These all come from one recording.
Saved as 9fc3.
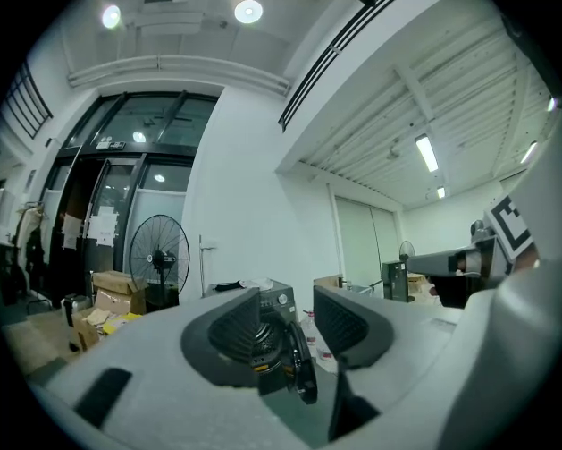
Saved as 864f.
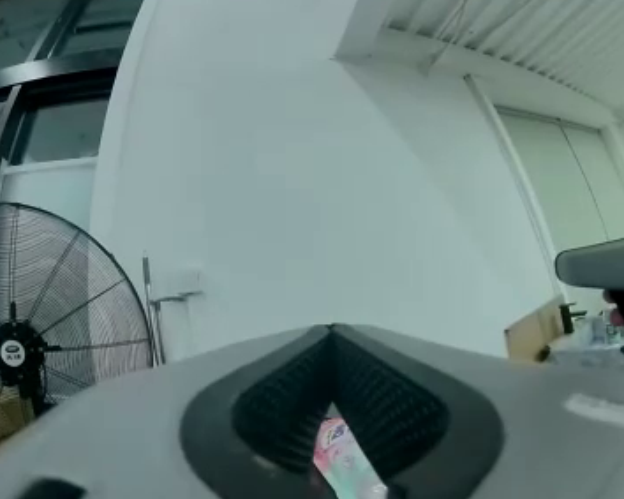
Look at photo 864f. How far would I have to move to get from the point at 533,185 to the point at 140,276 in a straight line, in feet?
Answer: 8.5
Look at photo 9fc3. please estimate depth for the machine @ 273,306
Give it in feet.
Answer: 2.7
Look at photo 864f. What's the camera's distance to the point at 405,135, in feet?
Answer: 4.1
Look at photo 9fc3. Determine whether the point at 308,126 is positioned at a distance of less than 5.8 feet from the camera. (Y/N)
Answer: Y
